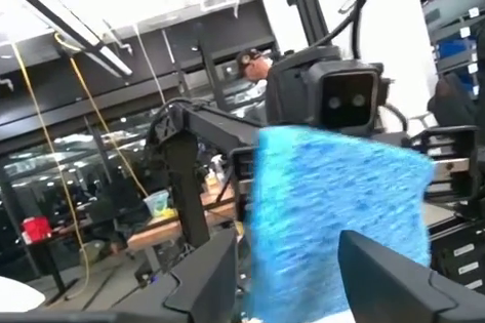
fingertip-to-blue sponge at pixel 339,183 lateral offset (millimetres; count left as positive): -16
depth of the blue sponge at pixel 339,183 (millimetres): 113
